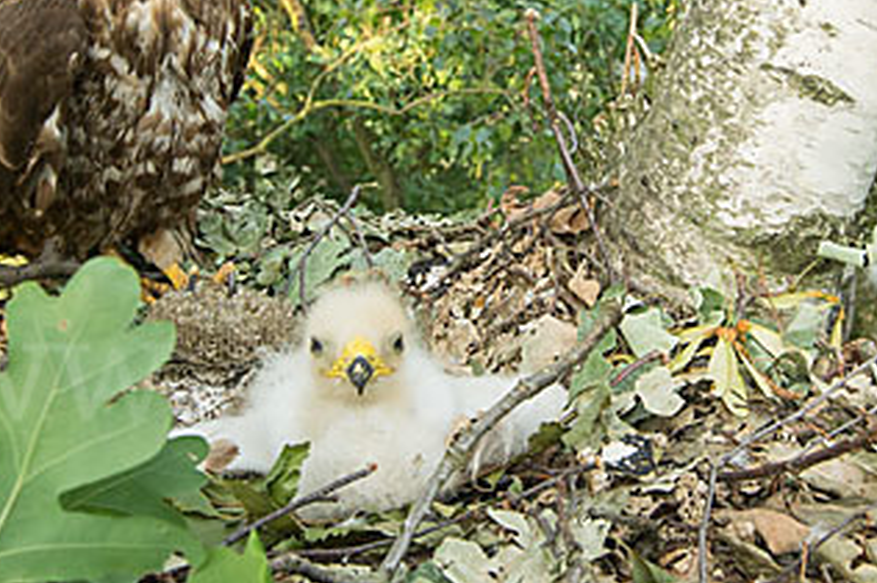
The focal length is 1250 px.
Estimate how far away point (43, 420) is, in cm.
35.9
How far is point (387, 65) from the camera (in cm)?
161.4
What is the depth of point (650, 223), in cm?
74.1
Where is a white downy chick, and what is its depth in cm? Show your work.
Pixel: (370, 403)
Edges: (192, 428), (564, 409)
Apparent span = √((564 - 192)² + (428 - 409)²) = 372 px
Physical span ≈ 20.3 cm
Depth = focal length × physical span / apparent span = 1250 × 20.3 / 372 = 68.2 cm
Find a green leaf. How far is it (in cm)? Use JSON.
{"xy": [34, 462], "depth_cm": 35.9}
